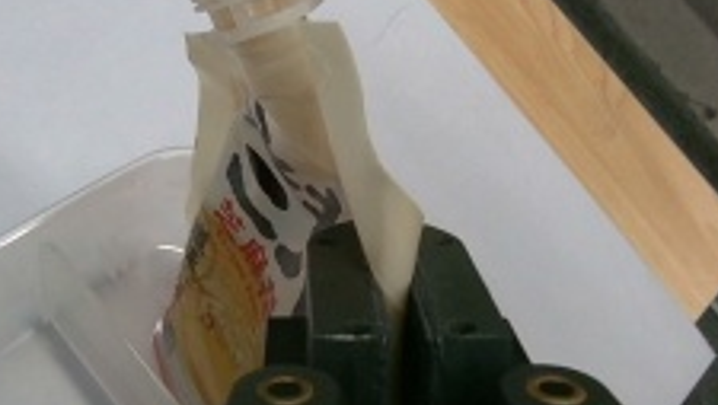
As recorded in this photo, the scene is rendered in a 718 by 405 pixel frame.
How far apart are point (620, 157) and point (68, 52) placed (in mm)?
262

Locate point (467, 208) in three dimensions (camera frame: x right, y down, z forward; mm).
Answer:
(44, 3, 285)

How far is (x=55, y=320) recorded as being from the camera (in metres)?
0.211

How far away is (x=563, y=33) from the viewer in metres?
0.376

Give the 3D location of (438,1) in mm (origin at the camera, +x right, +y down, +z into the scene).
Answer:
(39, -99, 351)

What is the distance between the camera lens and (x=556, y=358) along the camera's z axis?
0.904 ft

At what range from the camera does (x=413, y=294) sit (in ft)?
0.292

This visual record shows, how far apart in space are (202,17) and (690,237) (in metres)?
0.257

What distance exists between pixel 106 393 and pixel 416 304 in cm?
15.7

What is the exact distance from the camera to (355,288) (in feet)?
0.286

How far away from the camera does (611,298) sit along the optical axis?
29.7 cm

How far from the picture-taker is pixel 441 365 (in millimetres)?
76

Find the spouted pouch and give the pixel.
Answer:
(260,196)

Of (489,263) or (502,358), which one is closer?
(502,358)

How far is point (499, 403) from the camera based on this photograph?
0.231 feet

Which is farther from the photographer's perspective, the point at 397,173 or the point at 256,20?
the point at 397,173

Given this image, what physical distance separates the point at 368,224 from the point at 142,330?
150 millimetres

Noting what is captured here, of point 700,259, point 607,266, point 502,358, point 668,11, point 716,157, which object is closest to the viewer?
point 502,358
